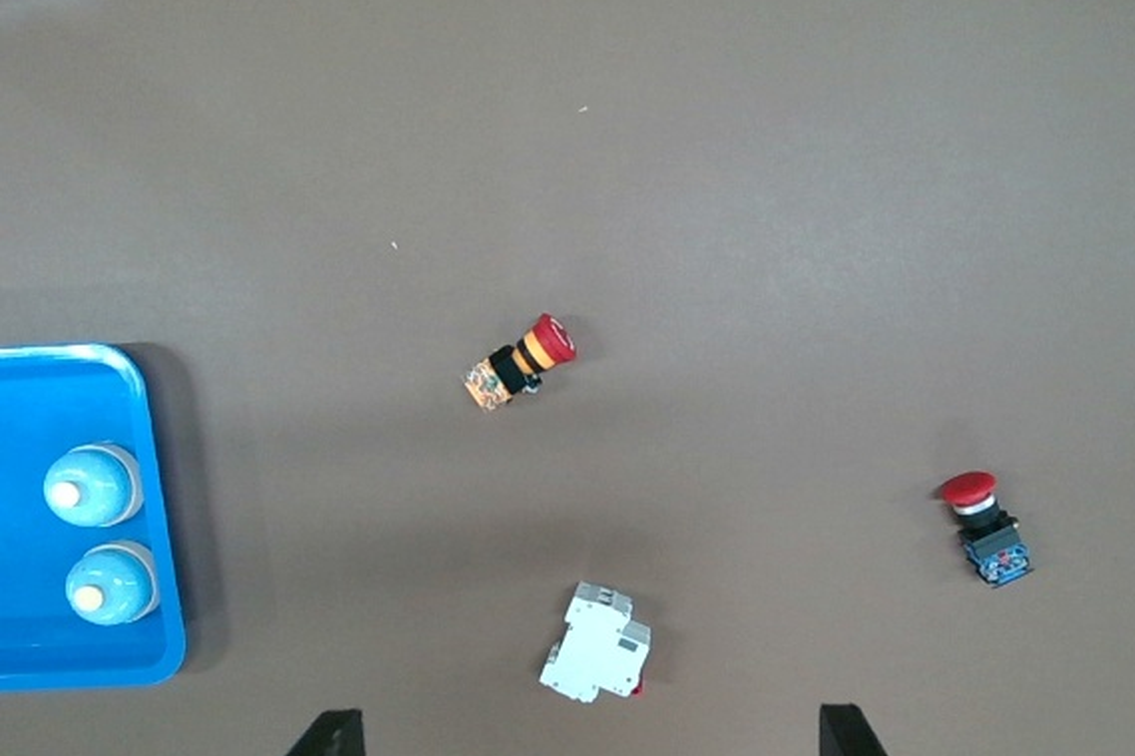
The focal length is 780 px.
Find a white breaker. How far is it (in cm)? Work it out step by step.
Position in the image: (601, 655)
Edge pixels: (582, 700), (625, 597)
Span in pixels = √((625 − 582)² + (700 − 597)²) = 112 px
Actual span ≈ 8.2 cm
Depth = focal length × actual span ÷ span in pixels = 780 × 8.2 ÷ 112 = 57.1 cm
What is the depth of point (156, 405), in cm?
59.0
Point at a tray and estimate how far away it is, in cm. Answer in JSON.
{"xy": [68, 395], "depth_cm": 58.8}
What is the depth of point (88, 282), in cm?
57.7
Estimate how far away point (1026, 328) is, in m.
0.549
